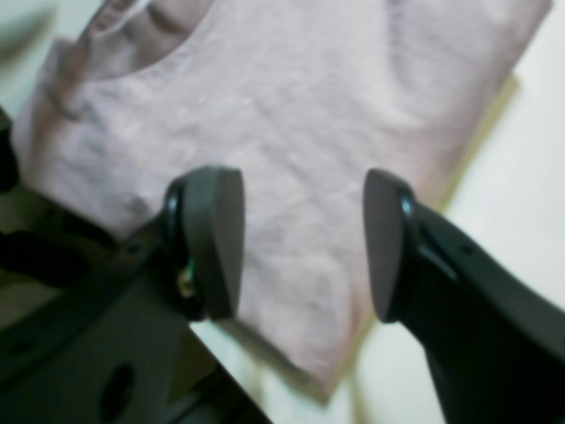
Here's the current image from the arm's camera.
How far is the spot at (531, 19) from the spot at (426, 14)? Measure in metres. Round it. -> Best guess: 0.05 m.
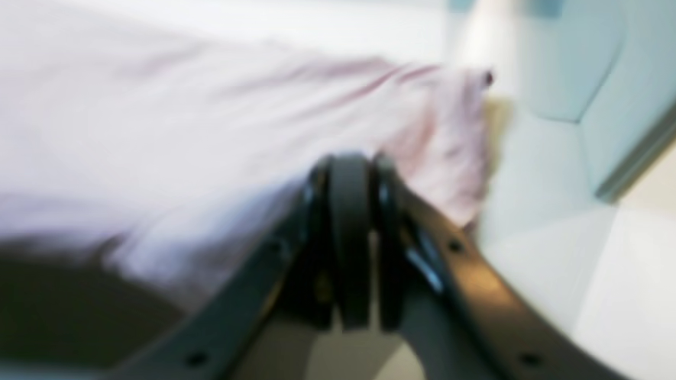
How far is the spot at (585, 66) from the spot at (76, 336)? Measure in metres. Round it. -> Best guess: 0.52 m.
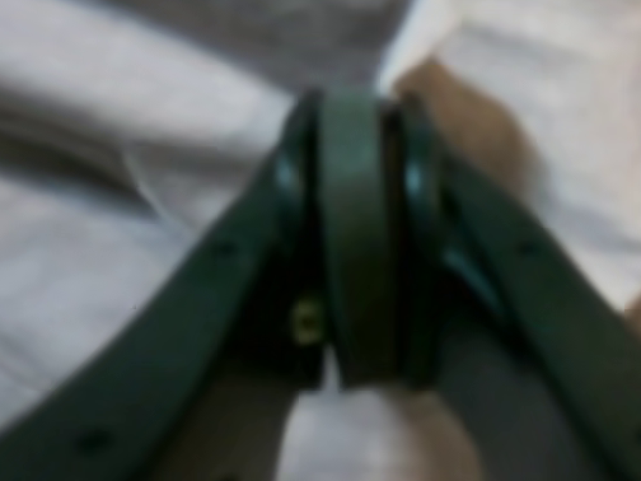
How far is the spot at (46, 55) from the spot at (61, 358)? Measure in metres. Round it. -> Best guess: 0.06 m.
